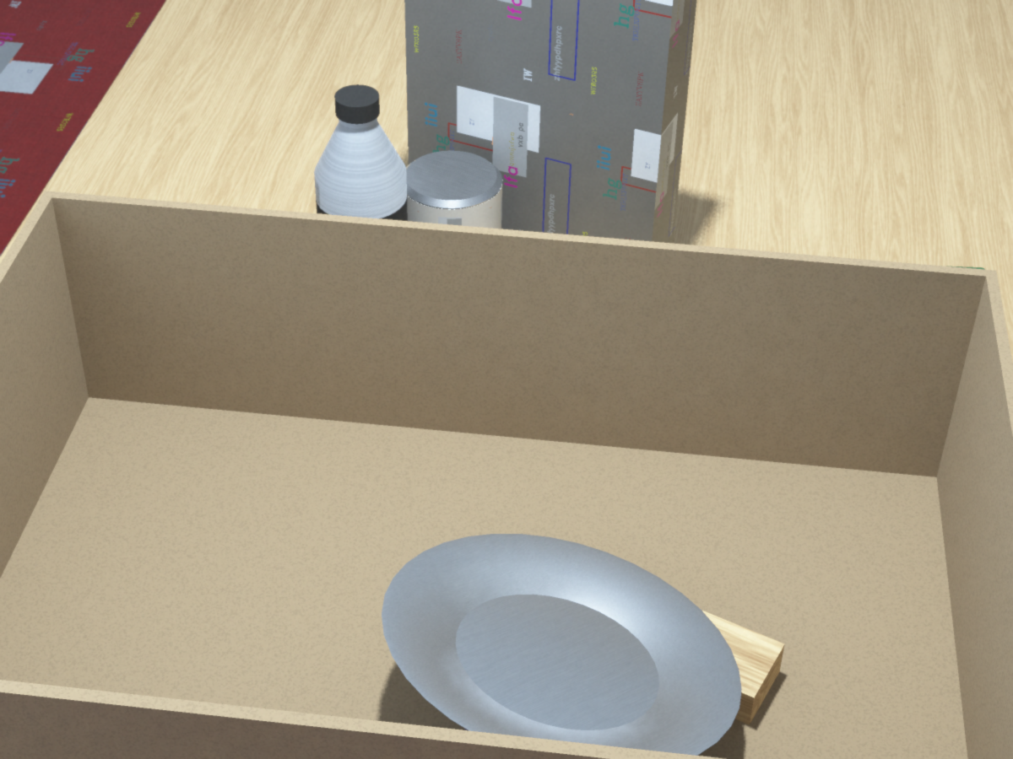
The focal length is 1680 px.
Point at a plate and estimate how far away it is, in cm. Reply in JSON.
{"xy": [560, 645], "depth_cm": 95.2}
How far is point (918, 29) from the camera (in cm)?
162.8
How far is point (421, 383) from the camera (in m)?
1.13
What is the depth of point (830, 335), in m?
1.06
